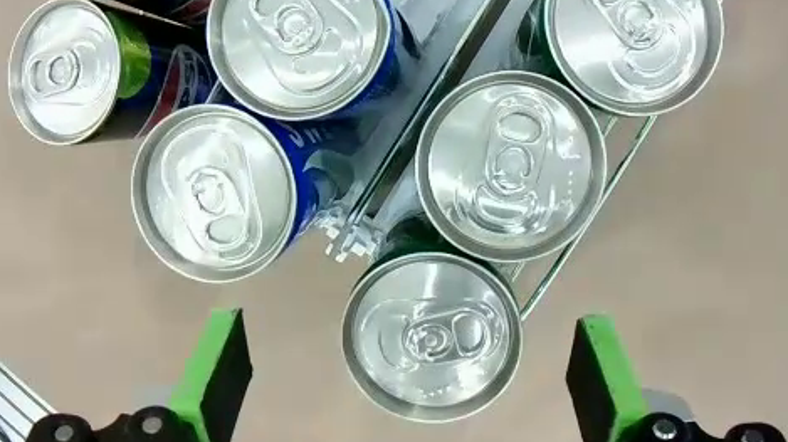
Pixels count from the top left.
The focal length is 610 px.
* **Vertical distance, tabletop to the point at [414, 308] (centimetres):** 14.4
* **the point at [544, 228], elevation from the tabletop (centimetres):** 14.1
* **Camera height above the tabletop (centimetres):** 30.4
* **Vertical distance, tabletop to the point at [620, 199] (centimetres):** 0.0
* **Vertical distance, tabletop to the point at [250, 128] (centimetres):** 14.4
